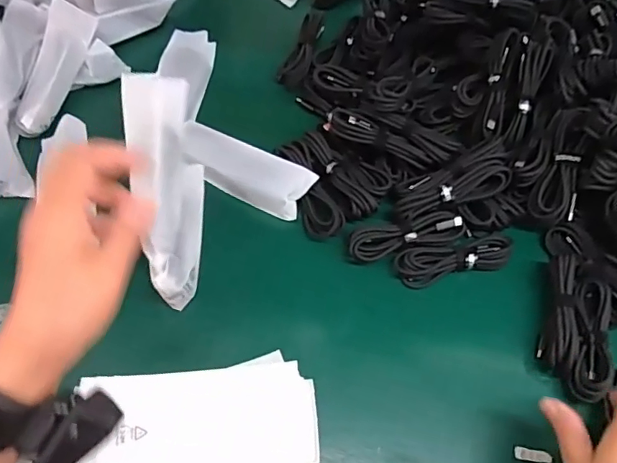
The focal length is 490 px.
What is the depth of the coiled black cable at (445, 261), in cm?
47.3
